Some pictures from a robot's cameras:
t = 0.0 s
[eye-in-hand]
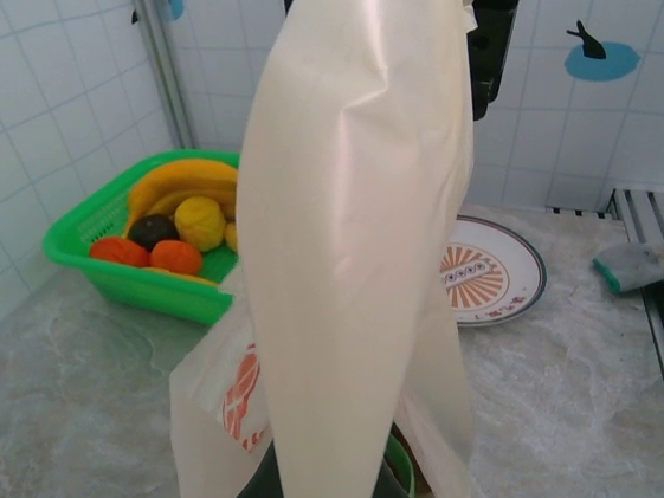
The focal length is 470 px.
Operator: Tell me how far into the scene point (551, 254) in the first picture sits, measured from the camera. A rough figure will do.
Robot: Approximately 59 cm.
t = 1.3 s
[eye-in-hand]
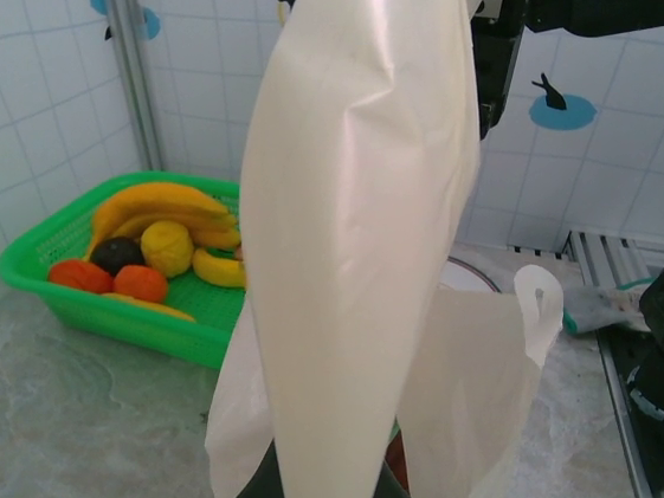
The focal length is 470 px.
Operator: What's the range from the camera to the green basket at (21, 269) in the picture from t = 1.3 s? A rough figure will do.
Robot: Approximately 50 cm.
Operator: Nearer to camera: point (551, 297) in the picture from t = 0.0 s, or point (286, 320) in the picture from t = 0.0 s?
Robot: Point (286, 320) in the picture from t = 0.0 s.
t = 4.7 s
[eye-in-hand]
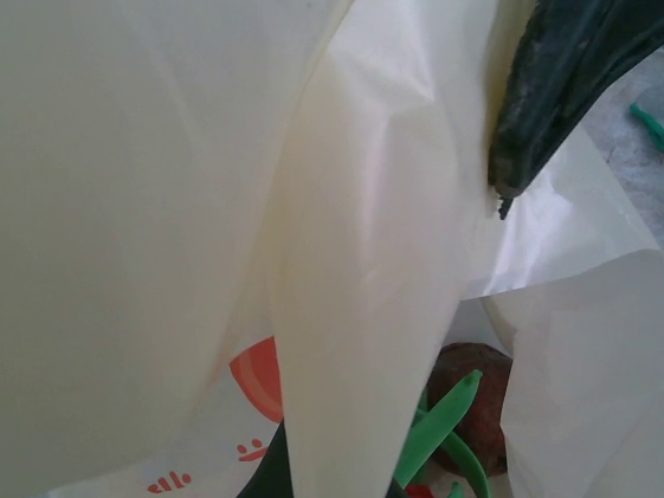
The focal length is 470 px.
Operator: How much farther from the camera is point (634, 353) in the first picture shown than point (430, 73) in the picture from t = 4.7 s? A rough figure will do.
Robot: 40 cm.
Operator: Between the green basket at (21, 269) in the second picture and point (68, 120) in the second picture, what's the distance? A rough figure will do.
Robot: Approximately 27 cm.
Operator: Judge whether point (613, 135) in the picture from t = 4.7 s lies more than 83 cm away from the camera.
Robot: No.
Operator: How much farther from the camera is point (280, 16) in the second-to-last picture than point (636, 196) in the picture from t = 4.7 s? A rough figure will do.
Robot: 28 cm.
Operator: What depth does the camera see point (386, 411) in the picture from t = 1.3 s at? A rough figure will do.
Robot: Approximately 7 cm.
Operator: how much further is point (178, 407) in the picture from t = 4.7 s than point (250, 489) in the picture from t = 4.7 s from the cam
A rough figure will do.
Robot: Approximately 8 cm.
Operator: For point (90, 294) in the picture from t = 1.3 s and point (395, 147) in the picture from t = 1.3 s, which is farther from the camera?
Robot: Point (90, 294) in the picture from t = 1.3 s.
